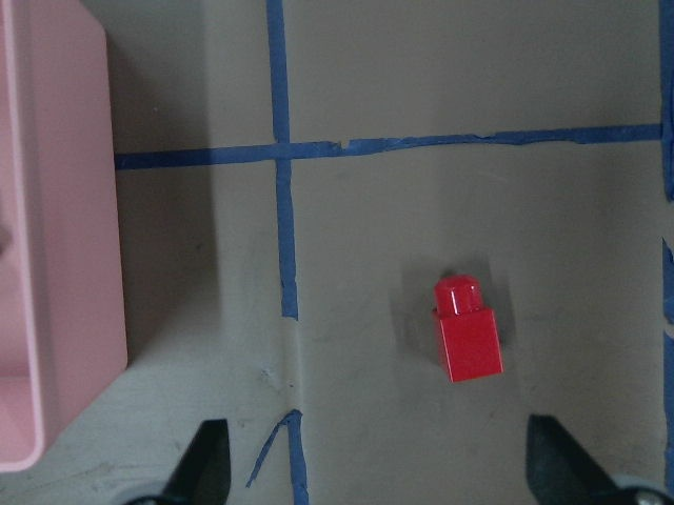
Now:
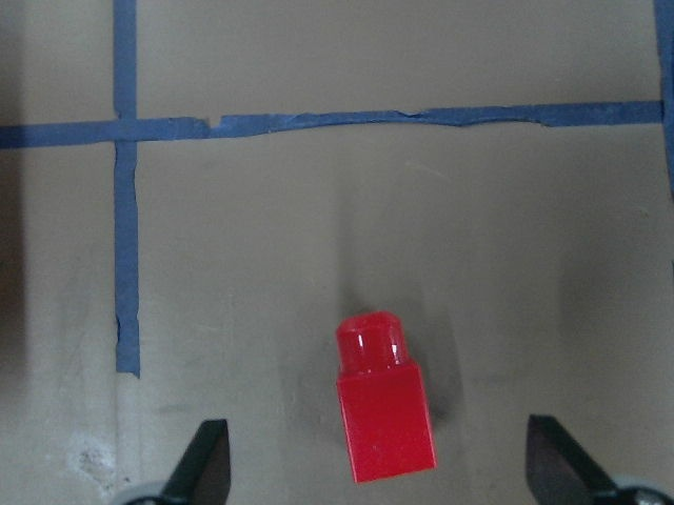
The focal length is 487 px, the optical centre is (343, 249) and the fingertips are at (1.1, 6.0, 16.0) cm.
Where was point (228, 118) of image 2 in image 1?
[354, 141]
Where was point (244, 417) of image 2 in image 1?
[369, 344]
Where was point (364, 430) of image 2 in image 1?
[456, 350]
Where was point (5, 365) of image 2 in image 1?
[208, 312]
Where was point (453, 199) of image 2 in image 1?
[512, 196]
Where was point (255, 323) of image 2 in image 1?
[375, 283]
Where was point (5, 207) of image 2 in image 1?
[202, 206]
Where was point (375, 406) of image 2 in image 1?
[464, 336]
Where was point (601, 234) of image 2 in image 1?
[615, 219]
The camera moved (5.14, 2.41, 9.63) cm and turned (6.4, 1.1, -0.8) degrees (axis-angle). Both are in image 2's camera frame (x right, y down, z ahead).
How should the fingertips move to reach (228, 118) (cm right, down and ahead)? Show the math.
In image 1: (354, 141)
Lens distortion: small
Corrected for the turn = (354, 141) rotated by (-6.4, -1.1, 0.8) degrees = (346, 197)
Shift in x = 346 - 228 = 118 px
Pixels from centre = 346 - 343 = 3 px
Depth = (focal length · move right - pixels from centre · move ahead) / shift = (487 · 5.14 - 3 · 9.63) / 118 = (2503.18 - 28.89) / 118 = 2474.29 / 118 = 21.0 cm
Right of the camera = (x - centre x) · depth / focal length = (228 - 343) · 21.0 / 487 = -5.0 cm
Down from the camera = (y - centre y) · depth / focal length = (118 - 249) · 21.0 / 487 = -5.6 cm
From the fingertips = (right, down, depth) - fingertips = (-5.0, -5.6, 21.0) - (1.1, 6.0, 16.0) = (-6.1, -11.6, 5.0) cm
Would closing now pinch that exact spot? no
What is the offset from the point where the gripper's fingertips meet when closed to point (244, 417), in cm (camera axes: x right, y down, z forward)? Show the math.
In image 1: (369, 344)
Lens distortion: small
Corrected for the turn = (369, 344) rotated by (-6.4, -1.1, 0.8) degrees = (358, 402)
Shift in x = 358 - 244 = 114 px
Pixels from centre = 358 - 343 = 15 px
Depth = (focal length · move right - pixels from centre · move ahead) / shift = (487 · 5.14 - 15 · 9.63) / 114 = (2503.18 - 144.45) / 114 = 2358.73 / 114 = 20.7 cm
Right of the camera = (x - centre x) · depth / focal length = (244 - 343) · 20.7 / 487 = -4.2 cm
Down from the camera = (y - centre y) · depth / focal length = (417 - 249) · 20.7 / 487 = 7.1 cm
From the fingertips = (right, down, depth) - fingertips = (-4.2, 7.1, 20.7) - (1.1, 6.0, 16.0) = (-5.3, 1.1, 4.7) cm
Would closing now pinch that exact spot? no
